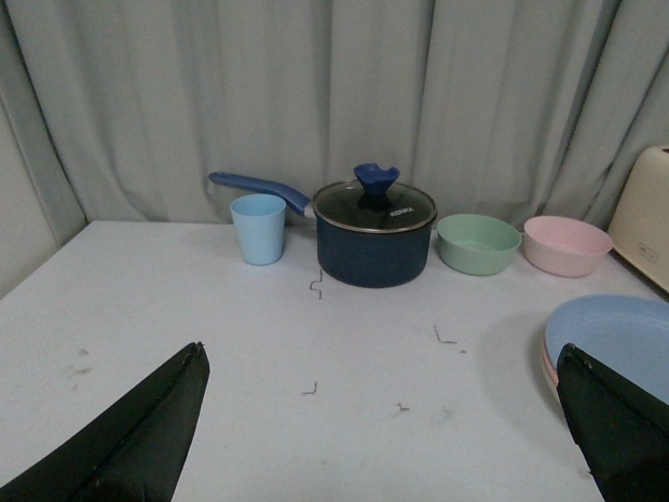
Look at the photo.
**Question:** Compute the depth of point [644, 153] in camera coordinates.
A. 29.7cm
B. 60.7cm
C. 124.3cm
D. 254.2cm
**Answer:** B

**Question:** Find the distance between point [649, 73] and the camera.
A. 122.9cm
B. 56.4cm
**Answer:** B

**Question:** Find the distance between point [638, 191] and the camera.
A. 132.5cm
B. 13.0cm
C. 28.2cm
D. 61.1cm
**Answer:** D

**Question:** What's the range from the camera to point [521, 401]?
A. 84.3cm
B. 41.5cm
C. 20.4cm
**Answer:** B

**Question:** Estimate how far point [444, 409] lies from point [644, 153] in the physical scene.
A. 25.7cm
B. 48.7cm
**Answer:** B

